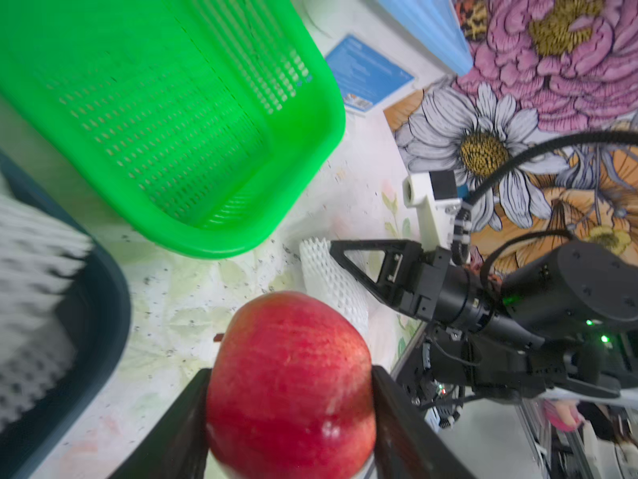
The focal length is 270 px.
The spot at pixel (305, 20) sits 290 mm from the camera.
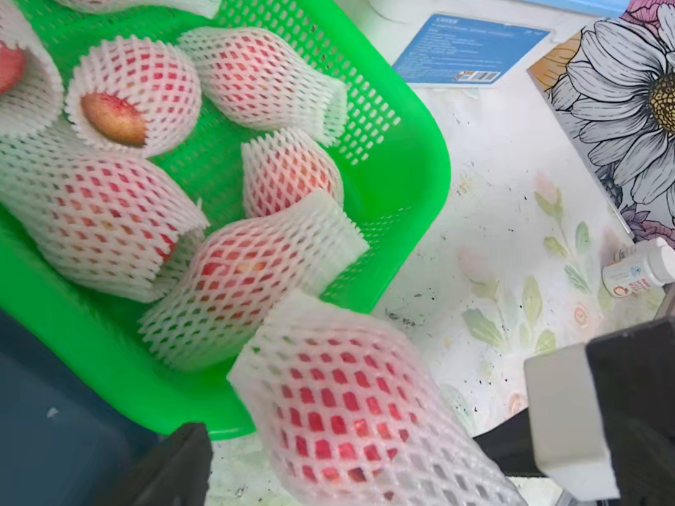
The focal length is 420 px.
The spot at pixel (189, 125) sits 296 mm from the camera.
